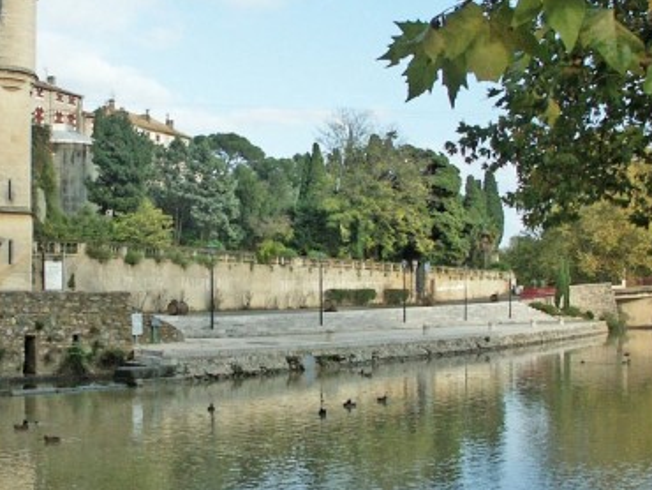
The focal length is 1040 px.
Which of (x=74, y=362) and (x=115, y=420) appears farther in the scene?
(x=74, y=362)

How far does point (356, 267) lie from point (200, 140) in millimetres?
21382

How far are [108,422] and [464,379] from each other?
13829mm

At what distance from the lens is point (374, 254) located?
6510cm

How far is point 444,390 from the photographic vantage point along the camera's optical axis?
2744cm

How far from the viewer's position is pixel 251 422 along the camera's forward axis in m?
20.0

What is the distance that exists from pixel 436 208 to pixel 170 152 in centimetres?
1814

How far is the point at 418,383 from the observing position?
2918 cm

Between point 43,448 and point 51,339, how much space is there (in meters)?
10.6

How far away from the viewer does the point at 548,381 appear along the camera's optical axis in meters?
30.6

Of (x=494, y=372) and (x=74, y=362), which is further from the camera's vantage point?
(x=494, y=372)

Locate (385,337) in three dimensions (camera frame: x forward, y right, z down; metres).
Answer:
(40.41, 2.25, 3.59)

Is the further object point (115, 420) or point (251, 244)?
point (251, 244)

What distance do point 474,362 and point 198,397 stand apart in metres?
16.1

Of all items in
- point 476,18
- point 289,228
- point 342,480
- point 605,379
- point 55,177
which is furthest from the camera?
point 289,228

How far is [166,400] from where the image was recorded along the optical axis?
914 inches

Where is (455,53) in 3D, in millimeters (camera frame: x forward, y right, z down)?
(2305, 278, -413)

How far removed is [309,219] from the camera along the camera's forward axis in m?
64.3

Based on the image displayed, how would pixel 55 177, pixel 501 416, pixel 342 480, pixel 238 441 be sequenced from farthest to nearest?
pixel 55 177
pixel 501 416
pixel 238 441
pixel 342 480

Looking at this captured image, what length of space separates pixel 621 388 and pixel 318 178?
41.8 meters

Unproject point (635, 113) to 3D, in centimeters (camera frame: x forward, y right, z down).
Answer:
(883, 252, -107)

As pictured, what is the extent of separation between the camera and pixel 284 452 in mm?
16432

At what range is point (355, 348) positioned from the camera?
3459cm
